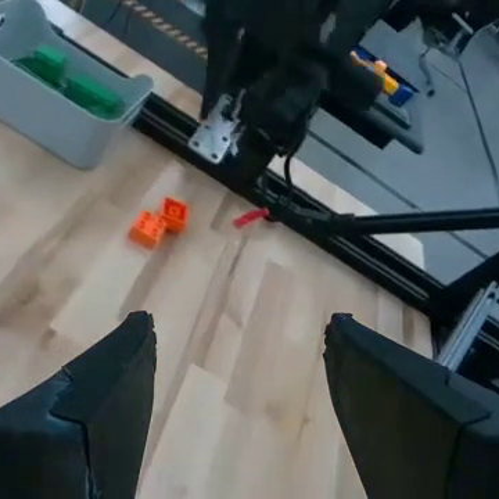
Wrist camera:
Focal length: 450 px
fingertip distance (the grey bin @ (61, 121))	435 mm
